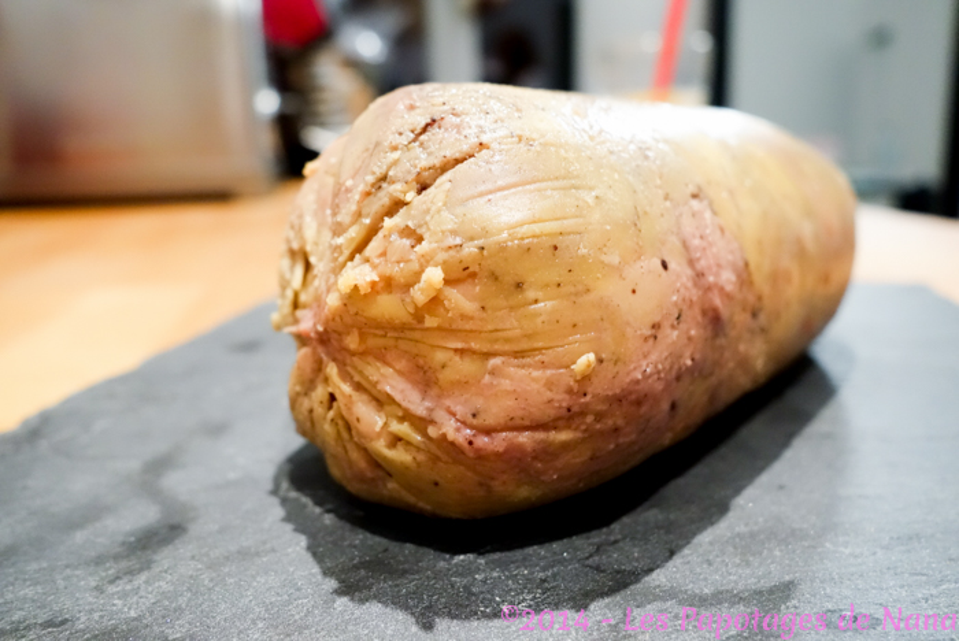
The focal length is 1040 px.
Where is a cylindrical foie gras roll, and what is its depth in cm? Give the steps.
Position in the image: (545, 286)
Edge pixels: (299, 348), (854, 208)
Size in the image = sqrt((854 - 299)**2 + (348 - 208)**2) = 572 px
Actual size ~ 11.5 cm
Depth = focal length * actual size / size in the image = 1040 * 11.5 / 572 = 20.9 cm
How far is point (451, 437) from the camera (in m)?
0.20
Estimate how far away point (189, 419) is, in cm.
27.6
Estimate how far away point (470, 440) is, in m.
0.20
